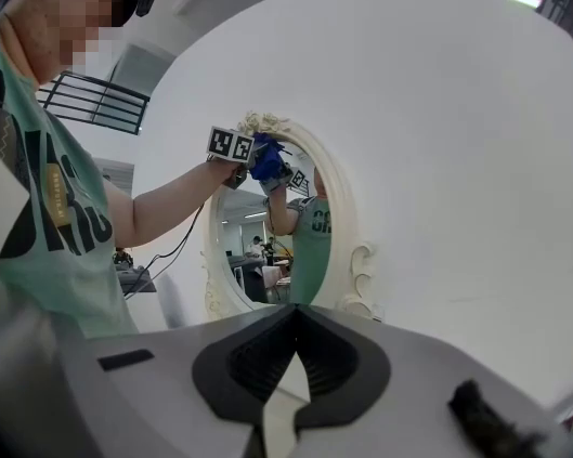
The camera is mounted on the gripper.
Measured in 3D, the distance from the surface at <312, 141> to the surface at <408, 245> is 31.6 cm.
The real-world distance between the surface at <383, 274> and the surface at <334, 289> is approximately 11.2 cm.
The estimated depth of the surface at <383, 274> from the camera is 29.6 cm.
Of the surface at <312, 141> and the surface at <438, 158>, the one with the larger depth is the surface at <312, 141>.
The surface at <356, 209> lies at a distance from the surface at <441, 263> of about 20.4 cm.
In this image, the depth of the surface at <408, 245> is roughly 27.2 cm.
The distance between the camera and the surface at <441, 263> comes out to 23.9 cm.
